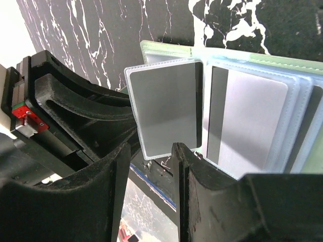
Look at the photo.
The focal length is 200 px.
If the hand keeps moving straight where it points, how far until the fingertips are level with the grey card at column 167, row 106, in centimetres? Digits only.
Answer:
2.9
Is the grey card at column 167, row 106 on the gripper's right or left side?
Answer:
right
